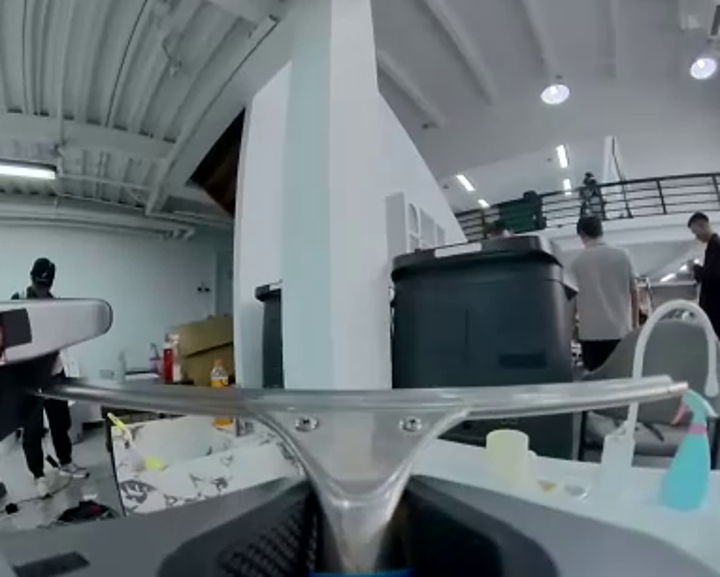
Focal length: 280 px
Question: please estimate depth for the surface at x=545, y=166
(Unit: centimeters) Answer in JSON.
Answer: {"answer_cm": 524.3}

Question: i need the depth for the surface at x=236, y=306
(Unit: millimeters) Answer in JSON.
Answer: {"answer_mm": 1478}

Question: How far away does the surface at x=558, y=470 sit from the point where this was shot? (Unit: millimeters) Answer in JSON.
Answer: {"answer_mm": 424}

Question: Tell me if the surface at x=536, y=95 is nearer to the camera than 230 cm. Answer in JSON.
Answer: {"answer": false}

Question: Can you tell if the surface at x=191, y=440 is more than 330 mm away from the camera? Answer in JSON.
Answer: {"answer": true}

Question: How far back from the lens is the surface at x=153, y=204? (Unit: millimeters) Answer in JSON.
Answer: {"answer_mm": 2797}

